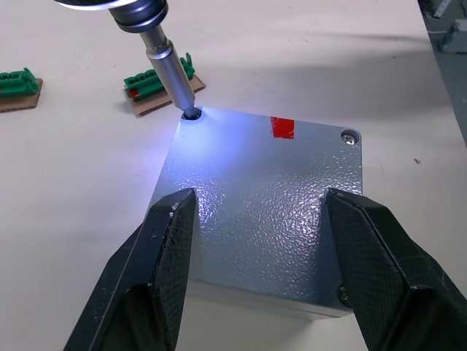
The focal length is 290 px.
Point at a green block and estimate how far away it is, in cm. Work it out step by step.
Position in the image: (18, 83)
Edge pixels: (17, 71), (20, 95)
Span in the image = sqrt((20 - 17)**2 + (95 - 71)**2) = 24 px
Real span ~ 1.6 cm
Depth = focal length * real span / span in the image = 290 * 1.6 / 24 = 19.3 cm
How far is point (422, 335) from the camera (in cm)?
5.6
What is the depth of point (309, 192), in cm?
10.3
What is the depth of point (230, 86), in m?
0.223
